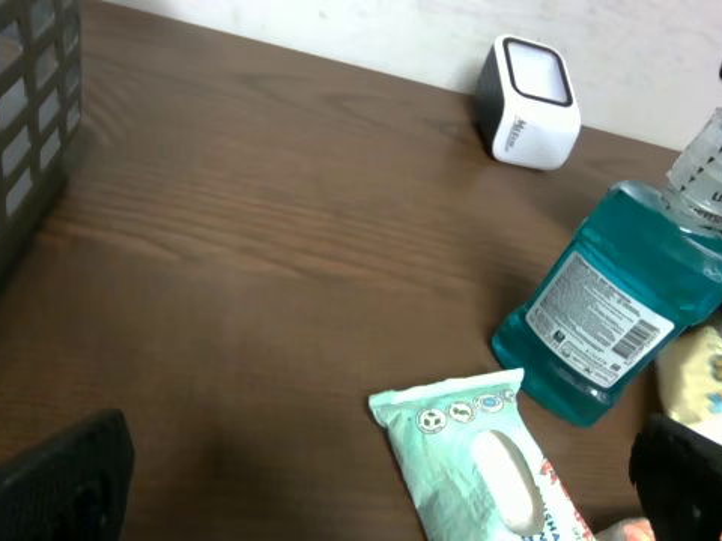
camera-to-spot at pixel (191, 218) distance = 323 millimetres
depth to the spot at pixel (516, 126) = 456 millimetres
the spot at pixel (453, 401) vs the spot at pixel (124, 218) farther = the spot at pixel (124, 218)
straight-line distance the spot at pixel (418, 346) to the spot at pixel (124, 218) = 196 millimetres
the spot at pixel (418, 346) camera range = 294 millimetres
